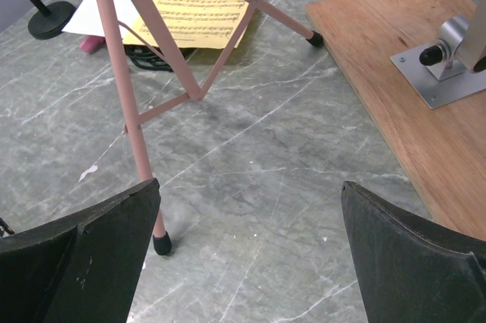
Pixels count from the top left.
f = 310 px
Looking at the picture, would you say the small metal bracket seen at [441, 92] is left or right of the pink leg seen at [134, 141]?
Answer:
right
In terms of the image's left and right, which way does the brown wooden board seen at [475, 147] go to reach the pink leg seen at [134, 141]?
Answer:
left
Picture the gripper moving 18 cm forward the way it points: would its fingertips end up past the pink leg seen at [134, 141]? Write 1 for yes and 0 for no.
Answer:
1
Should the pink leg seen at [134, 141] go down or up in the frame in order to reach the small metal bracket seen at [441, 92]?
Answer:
up
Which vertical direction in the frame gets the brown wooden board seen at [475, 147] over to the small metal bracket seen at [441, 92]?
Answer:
up
